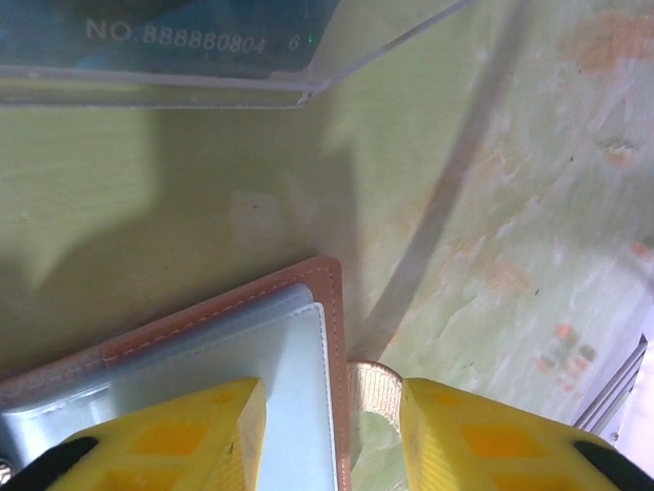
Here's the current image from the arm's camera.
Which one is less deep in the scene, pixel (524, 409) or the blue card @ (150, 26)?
the blue card @ (150, 26)

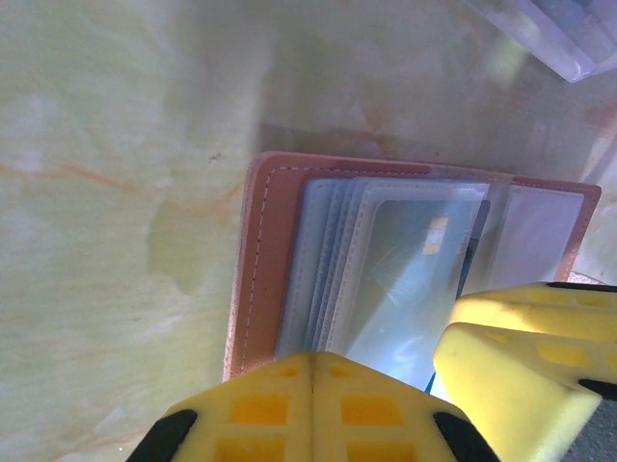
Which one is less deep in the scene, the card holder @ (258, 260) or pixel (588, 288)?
the card holder @ (258, 260)

